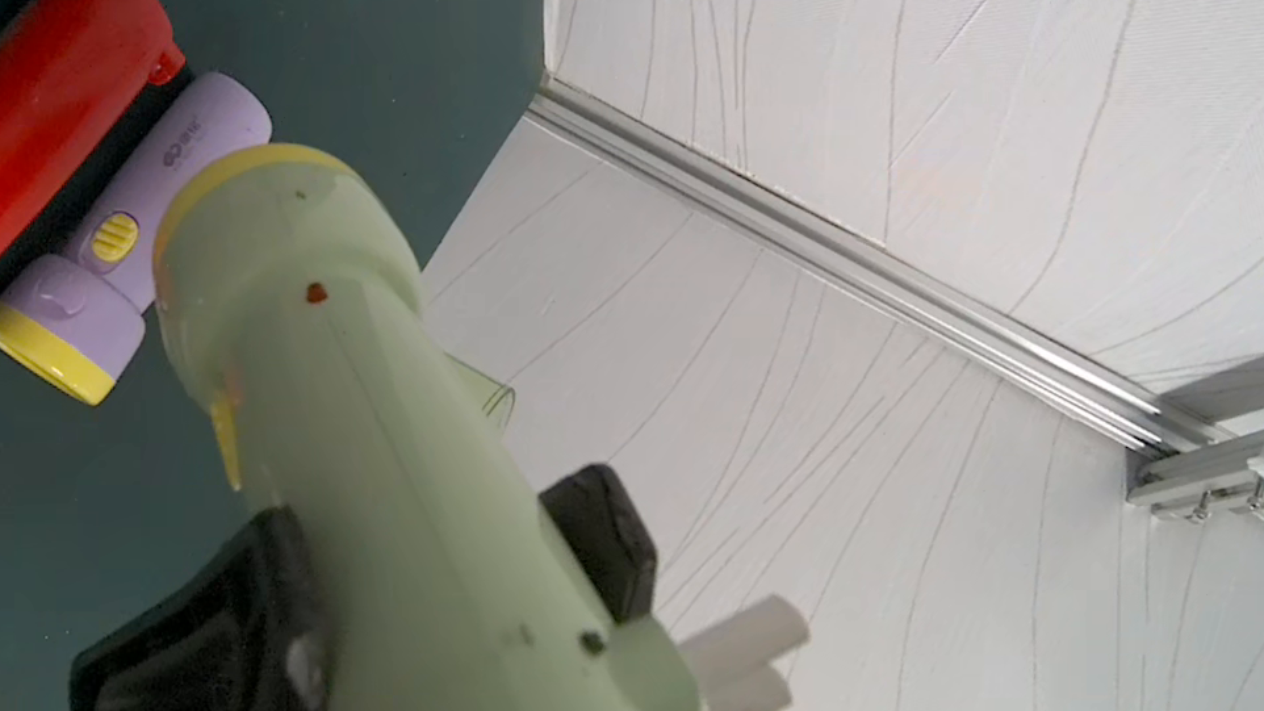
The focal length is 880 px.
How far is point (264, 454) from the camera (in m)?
0.119
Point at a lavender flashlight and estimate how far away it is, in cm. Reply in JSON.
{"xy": [67, 318], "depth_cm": 28.9}
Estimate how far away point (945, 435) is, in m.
0.697
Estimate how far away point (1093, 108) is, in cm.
48.6
